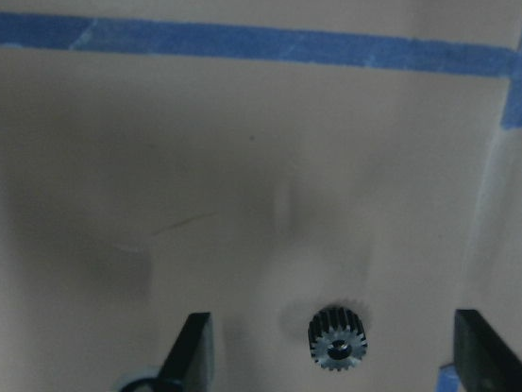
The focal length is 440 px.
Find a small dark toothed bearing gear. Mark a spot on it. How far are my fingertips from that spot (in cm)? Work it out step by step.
Where the fingertips would meet: pixel (331, 324), depth ≈ 16.0 cm
Small dark toothed bearing gear: pixel (337, 337), depth ≈ 16.3 cm
Ahead = object depth - fingertip depth = 16.3 - 16.0 = 0.3 cm
Right of the fingertips ≈ 0.3 cm
Down from the fingertips ≈ 0.6 cm
Total distance = sqrt(ahead^2 + right^2 + down^2) = sqrt(0.3^2 + 0.3^2 + 0.6^2) = 0.7 cm
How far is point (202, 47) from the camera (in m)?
0.134
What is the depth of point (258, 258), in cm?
16.0
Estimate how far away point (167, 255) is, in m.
0.158
